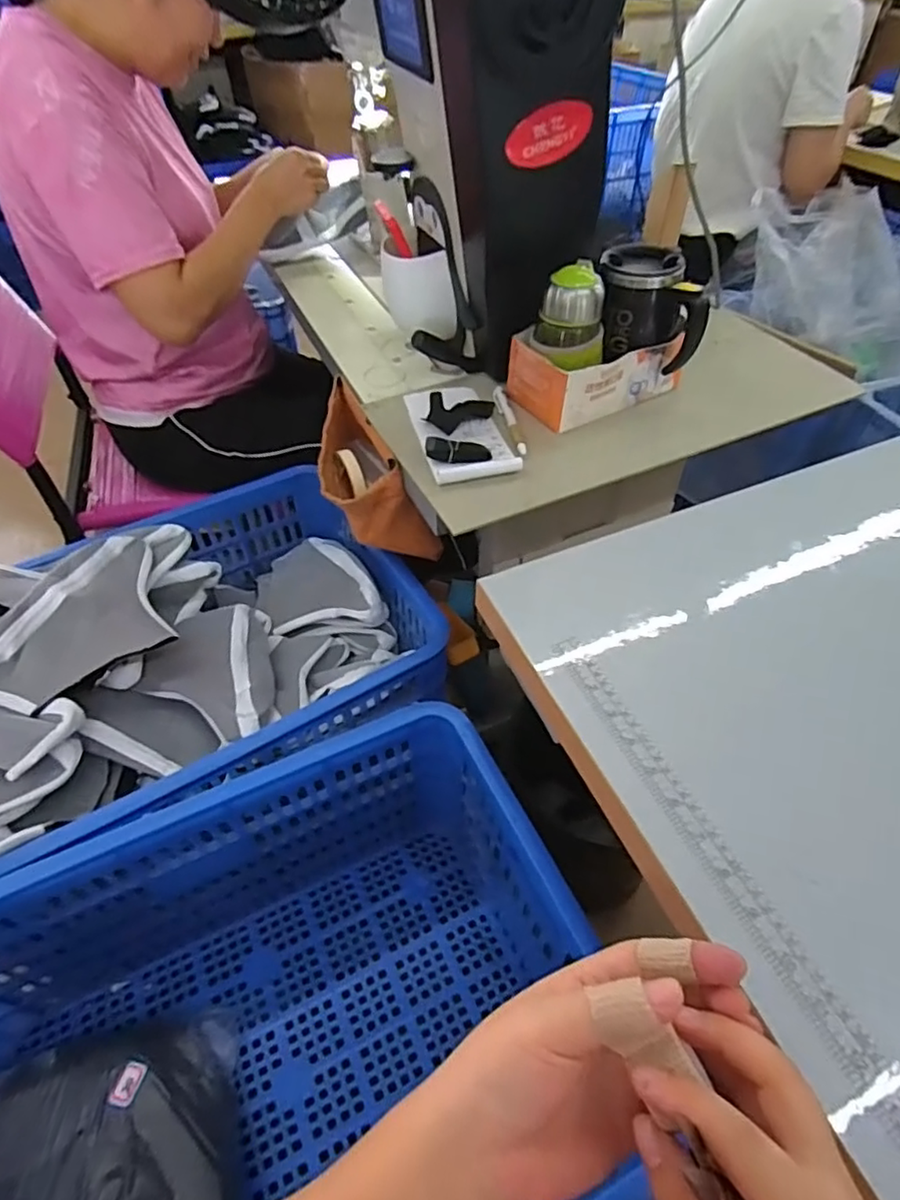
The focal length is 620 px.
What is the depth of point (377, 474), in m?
0.72
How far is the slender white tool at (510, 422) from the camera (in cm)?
69.1
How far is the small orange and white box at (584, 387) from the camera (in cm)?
71.1
